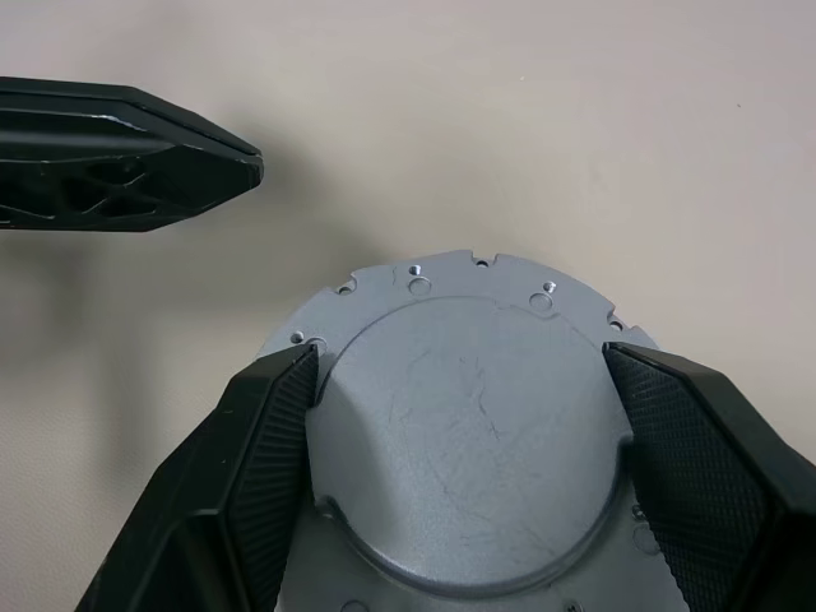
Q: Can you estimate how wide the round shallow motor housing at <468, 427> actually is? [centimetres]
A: about 5.3 cm
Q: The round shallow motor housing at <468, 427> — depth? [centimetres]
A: about 8.7 cm
